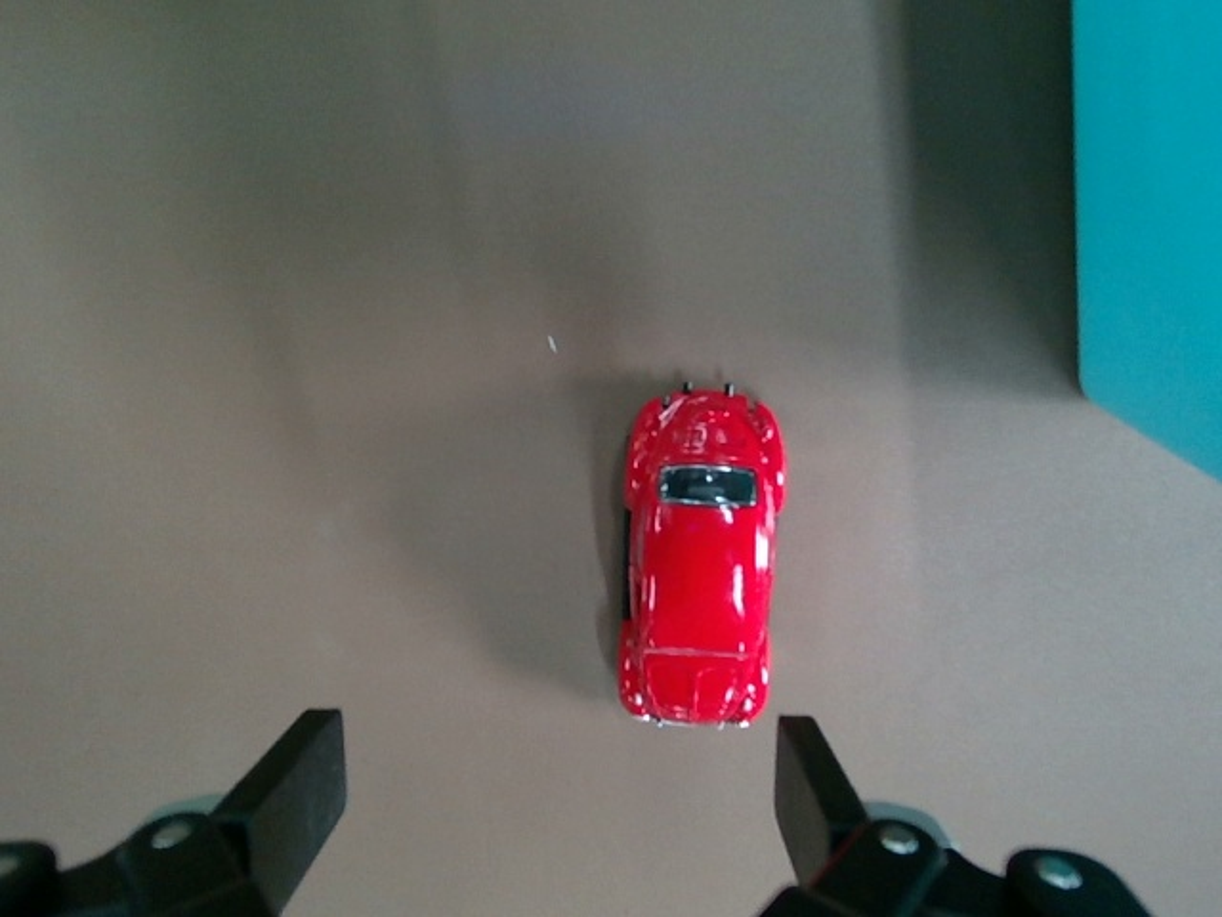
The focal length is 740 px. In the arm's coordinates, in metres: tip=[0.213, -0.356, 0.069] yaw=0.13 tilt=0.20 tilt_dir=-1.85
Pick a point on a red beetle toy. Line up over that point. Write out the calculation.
Red beetle toy: at (699, 554)
Where the gripper would land: (599, 573)
Offset right in the image ≈ 0.030 m
Offset up in the image ≈ 0.022 m
Image right, in the arm's axes = (cos(yaw), sin(yaw)) = (cos(0.13), sin(0.13)) = (0.992, 0.130)
Image up, in the arm's axes = (-sin(yaw), cos(yaw)) = (-0.130, 0.992)
Move = offset right * image right + offset up * image up = 0.030 * (0.992, 0.130) + 0.022 * (-0.130, 0.992) = (0.027, 0.026) m
New position = tip + move = (0.213, -0.356) + (0.027, 0.026) = (0.240, -0.330) m
Length of the move = sqrt(0.027^2 + 0.026^2) = 0.037 m
Lined up to begin with (within 0.02 m)? 0.037 >= 0.02, so no
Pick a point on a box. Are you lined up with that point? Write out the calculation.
Box: at (1152, 211)
Where the gripper would land: (599, 573)
Offset right in the image ≈ 0.125 m
Offset up in the image ≈ 0.109 m
Image right, in the arm's axes = (cos(yaw), sin(yaw)) = (cos(0.13), sin(0.13)) = (0.992, 0.130)
Image up, in the arm's axes = (-sin(yaw), cos(yaw)) = (-0.130, 0.992)
Move = offset right * image right + offset up * image up = 0.125 * (0.992, 0.130) + 0.109 * (-0.130, 0.992) = (0.110, 0.124) m
New position = tip + move = (0.213, -0.356) + (0.110, 0.124) = (0.323, -0.232) m
Length of the move = sqrt(0.110^2 + 0.124^2) = 0.166 m
Lined up (within 0.02 m)? 0.166 >= 0.02, so no
